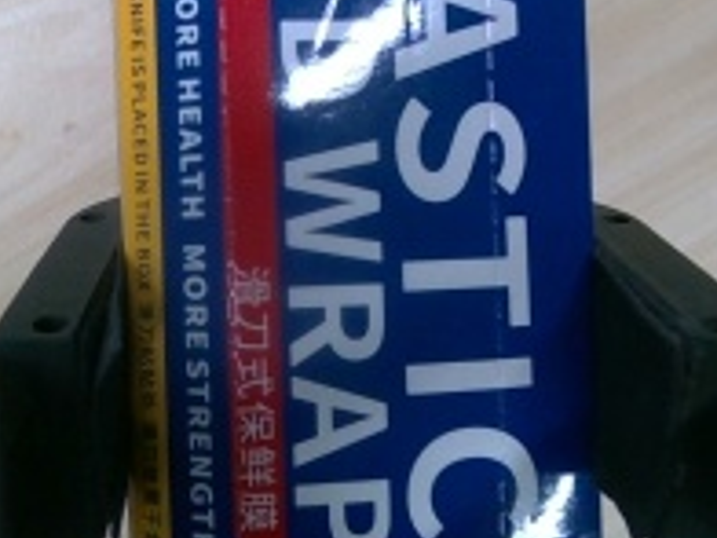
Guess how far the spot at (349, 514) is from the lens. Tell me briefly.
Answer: Looks like 8 centimeters.
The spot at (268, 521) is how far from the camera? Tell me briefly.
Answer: It's 8 centimeters away.
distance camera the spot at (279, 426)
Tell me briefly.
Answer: About 8 centimeters from the camera.
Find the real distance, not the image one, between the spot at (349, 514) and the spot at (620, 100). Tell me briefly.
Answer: Around 21 centimeters.
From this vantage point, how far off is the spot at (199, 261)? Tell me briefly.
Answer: Depth: 8 centimeters.
